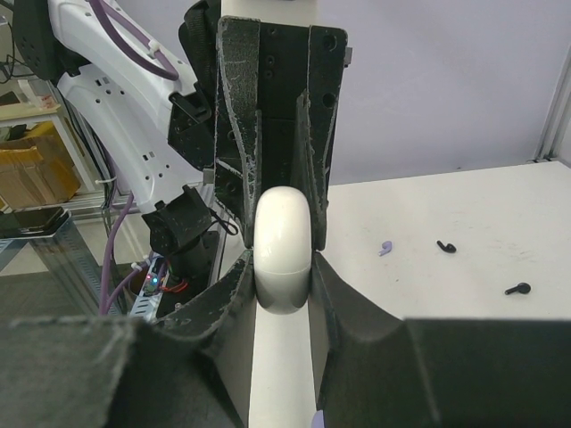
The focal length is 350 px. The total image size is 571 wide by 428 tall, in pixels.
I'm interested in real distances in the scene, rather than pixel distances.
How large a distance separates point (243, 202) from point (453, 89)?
0.696 metres

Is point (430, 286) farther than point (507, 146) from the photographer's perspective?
No

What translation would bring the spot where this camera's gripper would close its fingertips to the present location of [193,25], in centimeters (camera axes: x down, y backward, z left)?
(-15.6, -9.9, 6.6)

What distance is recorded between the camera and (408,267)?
0.528 meters

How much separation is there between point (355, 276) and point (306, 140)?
39.2cm

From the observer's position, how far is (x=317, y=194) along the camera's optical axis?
0.150 metres

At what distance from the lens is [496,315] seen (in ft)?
1.453

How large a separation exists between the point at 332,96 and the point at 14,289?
1.055 m

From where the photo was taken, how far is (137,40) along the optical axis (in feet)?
1.121

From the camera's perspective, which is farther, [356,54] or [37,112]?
[37,112]

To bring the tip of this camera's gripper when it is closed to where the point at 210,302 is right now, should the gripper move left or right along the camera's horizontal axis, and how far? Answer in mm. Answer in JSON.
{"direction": "left", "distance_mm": 18}

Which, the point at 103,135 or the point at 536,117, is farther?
the point at 536,117

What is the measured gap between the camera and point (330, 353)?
83 mm

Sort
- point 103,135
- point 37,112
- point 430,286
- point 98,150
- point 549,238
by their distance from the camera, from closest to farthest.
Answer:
point 103,135 < point 430,286 < point 549,238 < point 98,150 < point 37,112

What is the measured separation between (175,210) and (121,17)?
0.235 m

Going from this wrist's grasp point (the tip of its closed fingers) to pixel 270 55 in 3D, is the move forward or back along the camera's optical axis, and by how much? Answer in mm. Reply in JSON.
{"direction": "forward", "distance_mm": 36}

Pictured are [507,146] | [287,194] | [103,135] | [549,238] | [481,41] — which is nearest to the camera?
[287,194]

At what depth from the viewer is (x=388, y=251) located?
56.0 centimetres

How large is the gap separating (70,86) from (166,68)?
159 millimetres

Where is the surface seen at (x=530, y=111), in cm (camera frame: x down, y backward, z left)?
(-23.0, -74.8, -53.1)

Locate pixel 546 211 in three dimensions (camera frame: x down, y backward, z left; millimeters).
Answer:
(-8, -598, -452)

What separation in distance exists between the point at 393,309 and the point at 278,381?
18.0 centimetres

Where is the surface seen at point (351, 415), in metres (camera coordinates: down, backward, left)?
(0.040, -0.069, -0.013)

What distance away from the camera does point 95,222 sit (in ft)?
2.705

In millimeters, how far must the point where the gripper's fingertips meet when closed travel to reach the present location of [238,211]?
54

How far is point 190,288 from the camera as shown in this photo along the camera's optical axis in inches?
21.27

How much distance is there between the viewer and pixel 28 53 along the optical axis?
0.398 metres
